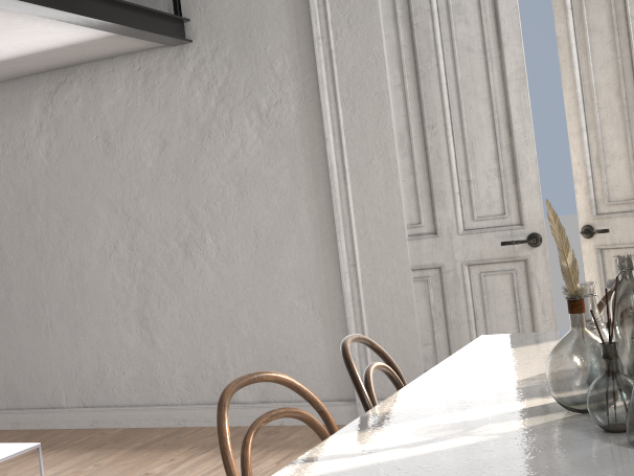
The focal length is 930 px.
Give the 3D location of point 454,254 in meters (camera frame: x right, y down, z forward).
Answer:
(0.78, 0.09, 5.29)

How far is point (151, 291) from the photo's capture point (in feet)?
20.0

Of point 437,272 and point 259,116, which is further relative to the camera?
point 259,116

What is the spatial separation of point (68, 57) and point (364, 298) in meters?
2.46

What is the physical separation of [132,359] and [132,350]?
6cm

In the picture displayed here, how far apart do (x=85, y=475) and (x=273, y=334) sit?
1.39m

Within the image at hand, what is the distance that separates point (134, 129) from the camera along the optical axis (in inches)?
239

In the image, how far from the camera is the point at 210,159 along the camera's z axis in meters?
5.86

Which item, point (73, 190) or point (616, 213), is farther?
point (73, 190)

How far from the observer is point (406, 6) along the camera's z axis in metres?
5.32

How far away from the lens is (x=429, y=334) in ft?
17.7

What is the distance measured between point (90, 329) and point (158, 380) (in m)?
0.62

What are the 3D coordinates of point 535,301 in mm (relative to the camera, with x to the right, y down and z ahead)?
(1196, 349, 5121)

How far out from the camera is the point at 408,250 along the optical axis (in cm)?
539

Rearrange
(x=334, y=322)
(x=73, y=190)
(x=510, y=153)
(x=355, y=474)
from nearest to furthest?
(x=355, y=474) < (x=510, y=153) < (x=334, y=322) < (x=73, y=190)

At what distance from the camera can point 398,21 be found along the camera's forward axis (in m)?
5.34

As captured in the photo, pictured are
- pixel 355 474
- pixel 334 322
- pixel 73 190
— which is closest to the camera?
pixel 355 474

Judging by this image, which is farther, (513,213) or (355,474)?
(513,213)

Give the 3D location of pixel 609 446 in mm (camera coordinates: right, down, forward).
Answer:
(517, 368, 1663)

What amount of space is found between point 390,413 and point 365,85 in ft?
11.6

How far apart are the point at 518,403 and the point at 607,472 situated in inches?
22.5

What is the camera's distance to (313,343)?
18.6 feet

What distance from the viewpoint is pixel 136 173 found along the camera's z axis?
6.10 metres
